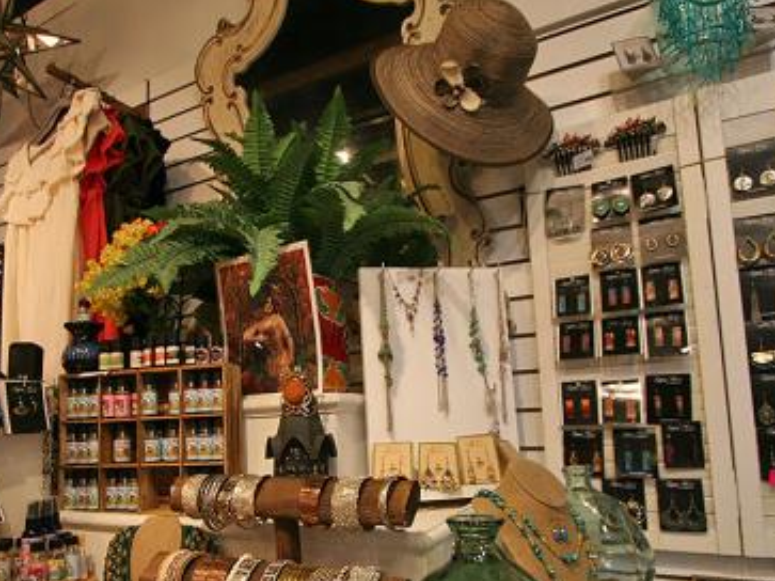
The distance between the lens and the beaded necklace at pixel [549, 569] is 1.14 m.
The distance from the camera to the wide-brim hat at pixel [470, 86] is 1.58 m.
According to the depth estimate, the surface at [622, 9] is 1.68 m from the camera.
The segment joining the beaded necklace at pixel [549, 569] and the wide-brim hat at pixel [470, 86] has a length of 1.00 m.
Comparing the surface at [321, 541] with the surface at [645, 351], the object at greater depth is the surface at [645, 351].
